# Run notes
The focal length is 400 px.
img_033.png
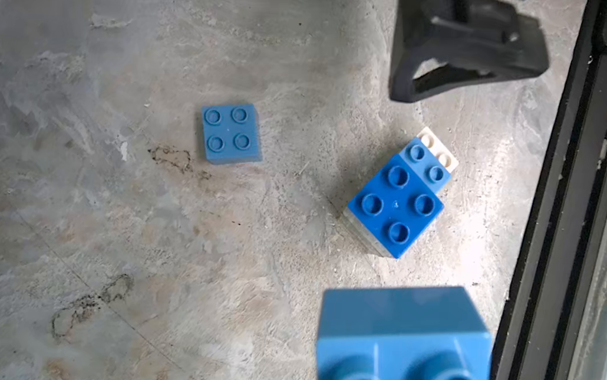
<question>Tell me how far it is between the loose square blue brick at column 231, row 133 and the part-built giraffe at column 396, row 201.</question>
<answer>about 11.3 cm</answer>
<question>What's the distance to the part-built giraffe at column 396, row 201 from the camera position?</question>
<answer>about 25.6 cm</answer>
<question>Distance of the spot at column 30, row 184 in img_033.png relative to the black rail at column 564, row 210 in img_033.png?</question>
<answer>about 36.7 cm</answer>
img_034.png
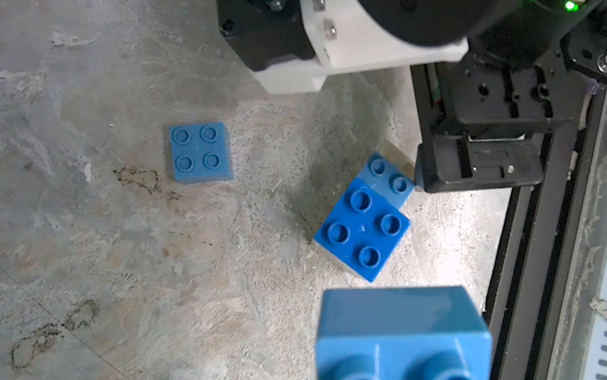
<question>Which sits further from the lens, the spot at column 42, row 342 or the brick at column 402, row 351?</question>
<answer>the spot at column 42, row 342</answer>
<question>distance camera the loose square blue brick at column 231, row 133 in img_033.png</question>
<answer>about 27.4 cm</answer>
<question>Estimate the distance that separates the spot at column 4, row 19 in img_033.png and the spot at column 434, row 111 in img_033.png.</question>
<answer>about 28.3 cm</answer>
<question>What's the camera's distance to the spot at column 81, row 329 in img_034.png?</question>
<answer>about 27.8 cm</answer>
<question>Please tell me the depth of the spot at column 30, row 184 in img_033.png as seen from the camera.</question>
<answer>about 29.8 cm</answer>
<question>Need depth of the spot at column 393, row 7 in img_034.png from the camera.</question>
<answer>about 8.1 cm</answer>
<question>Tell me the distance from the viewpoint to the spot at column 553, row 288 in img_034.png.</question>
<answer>about 27.3 cm</answer>
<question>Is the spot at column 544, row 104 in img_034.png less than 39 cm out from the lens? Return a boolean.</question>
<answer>true</answer>
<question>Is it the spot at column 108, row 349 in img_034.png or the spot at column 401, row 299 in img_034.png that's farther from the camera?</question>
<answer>the spot at column 108, row 349 in img_034.png</answer>
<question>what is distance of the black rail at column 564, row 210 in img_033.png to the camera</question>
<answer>about 27.0 cm</answer>
